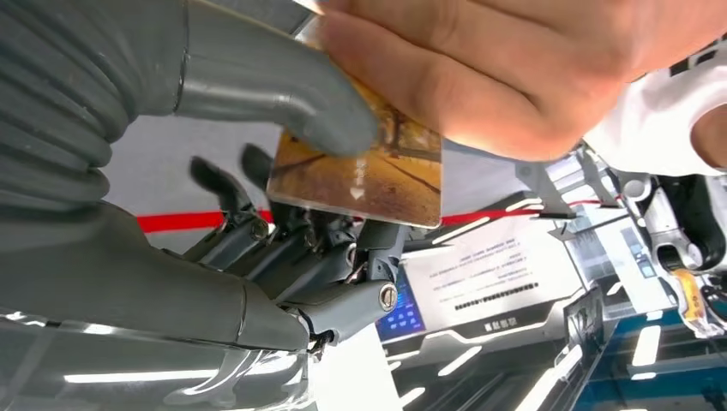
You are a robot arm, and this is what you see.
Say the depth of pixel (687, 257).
1.27 meters

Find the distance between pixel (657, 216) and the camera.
1.34 meters

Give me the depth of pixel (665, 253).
1.33 meters

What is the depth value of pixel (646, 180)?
1.35 meters

